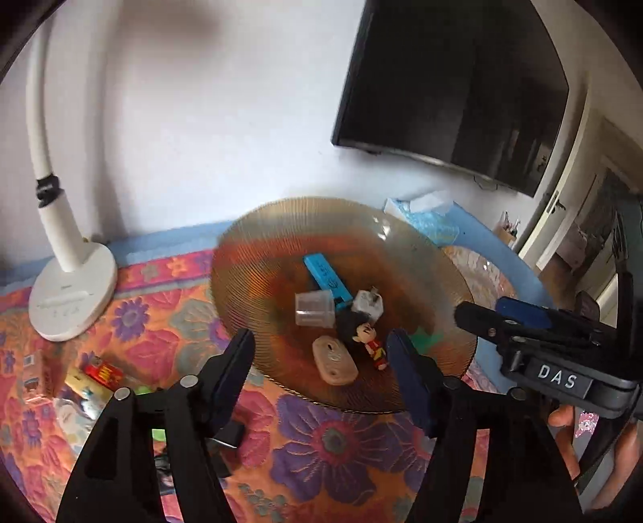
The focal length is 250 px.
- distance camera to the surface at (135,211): 288 mm.
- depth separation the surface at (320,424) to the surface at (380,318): 103 mm.
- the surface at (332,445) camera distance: 167 mm.
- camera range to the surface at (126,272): 245 mm.
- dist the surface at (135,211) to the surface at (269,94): 256 mm.
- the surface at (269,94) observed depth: 271 mm.
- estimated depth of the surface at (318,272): 297 mm.
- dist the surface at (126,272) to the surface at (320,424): 284 mm.
